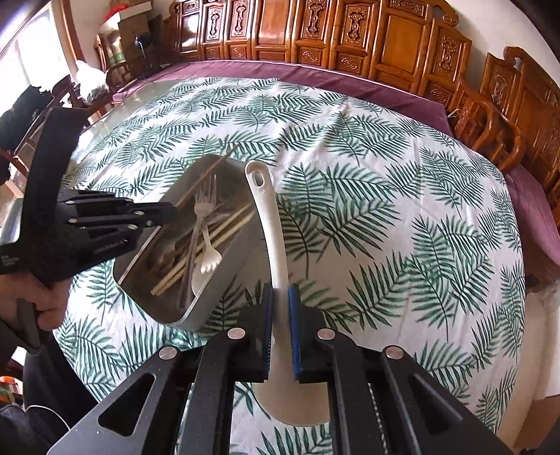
- farther object (the white rice spoon seen at (269, 224) | the tray seen at (212, 288)): the tray
- the purple cloth seen at (353, 82)-the point at (273, 224) closer to camera: the point at (273, 224)
- the point at (271, 237) camera depth: 13 cm
